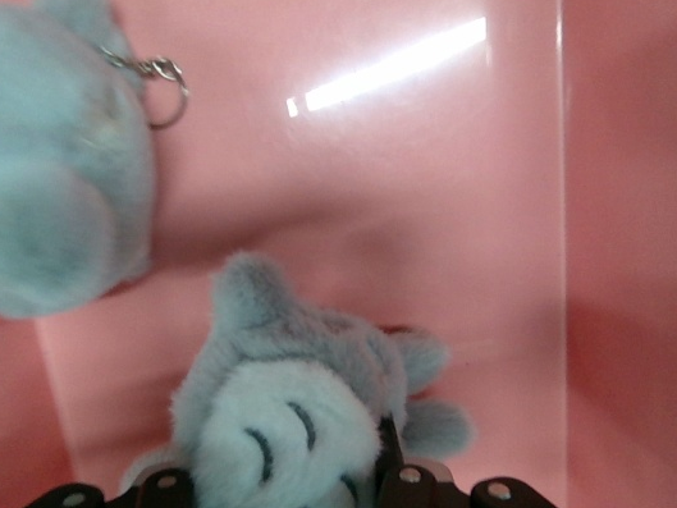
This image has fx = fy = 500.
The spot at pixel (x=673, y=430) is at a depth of 141 mm.
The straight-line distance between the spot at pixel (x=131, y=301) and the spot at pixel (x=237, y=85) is 96 mm.
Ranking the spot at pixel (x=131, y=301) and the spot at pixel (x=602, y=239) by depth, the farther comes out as the spot at pixel (x=131, y=301).
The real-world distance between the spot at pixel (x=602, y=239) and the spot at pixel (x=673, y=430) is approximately 60 mm.
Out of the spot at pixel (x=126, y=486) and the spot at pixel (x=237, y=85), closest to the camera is the spot at pixel (x=126, y=486).
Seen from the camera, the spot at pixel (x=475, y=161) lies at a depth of 187 mm.
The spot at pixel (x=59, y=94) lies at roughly 131 mm from the camera.
